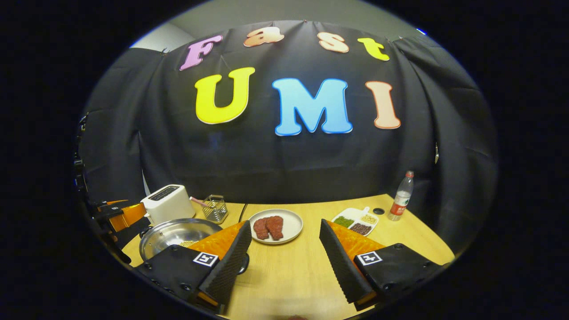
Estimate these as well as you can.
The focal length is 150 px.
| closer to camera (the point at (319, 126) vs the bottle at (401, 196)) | the bottle at (401, 196) |
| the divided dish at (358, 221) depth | 45.6 cm |
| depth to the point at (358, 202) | 61.8 cm |
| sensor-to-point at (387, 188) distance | 66.8 cm |
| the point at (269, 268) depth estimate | 29.3 cm |
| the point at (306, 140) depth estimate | 63.4 cm |
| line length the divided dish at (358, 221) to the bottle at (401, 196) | 20.2 cm |
